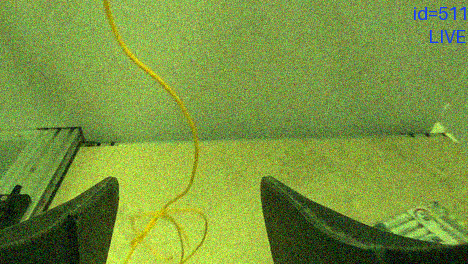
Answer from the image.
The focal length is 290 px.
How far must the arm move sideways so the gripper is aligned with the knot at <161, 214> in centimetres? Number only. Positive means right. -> -4.5
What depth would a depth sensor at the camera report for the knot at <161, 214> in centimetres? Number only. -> 43.0
